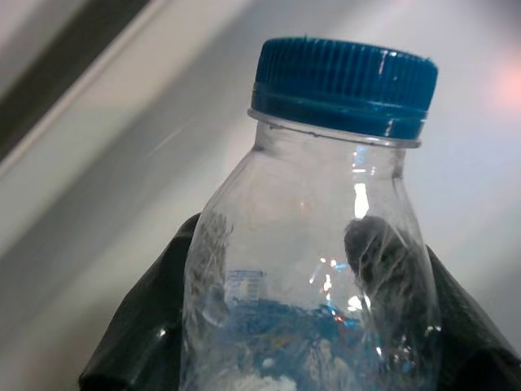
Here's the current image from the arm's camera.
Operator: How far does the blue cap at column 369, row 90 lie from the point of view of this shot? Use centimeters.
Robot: Depth: 5.7 centimeters.
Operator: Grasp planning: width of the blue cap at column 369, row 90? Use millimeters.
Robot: 15 millimeters wide.
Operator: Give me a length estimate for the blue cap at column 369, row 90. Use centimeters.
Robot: Maybe 3.3 centimeters.
